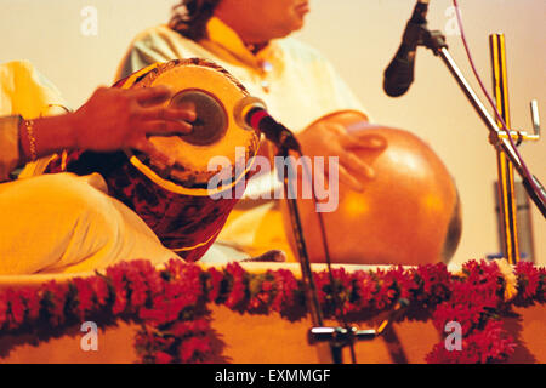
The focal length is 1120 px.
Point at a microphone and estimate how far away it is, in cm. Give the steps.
Location: (263, 123)
Edges: (237, 103), (300, 150)
Size in pixels = √((300 − 237)² + (150 − 103)²) = 79 px
Real size ≈ 10.1 cm
Depth = focal length × real size ÷ size in pixels = 1120 × 10.1 ÷ 79 = 143.2 cm
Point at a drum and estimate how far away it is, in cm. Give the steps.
Location: (192, 154)
Edges: (158, 237), (214, 64)
Size in pixels = √((214 − 158)² + (237 − 64)²) = 182 px
Real size ≈ 26.8 cm
Depth = focal length × real size ÷ size in pixels = 1120 × 26.8 ÷ 182 = 164.9 cm
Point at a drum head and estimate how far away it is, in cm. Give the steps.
Location: (206, 131)
Edges: (187, 60), (209, 194)
Size in pixels = √((209 − 187)² + (194 − 60)²) = 136 px
Real size ≈ 20.1 cm
Depth = focal length × real size ÷ size in pixels = 1120 × 20.1 ÷ 136 = 165.5 cm
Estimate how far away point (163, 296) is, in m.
1.452
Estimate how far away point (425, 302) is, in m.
1.579
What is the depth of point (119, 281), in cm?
144.3
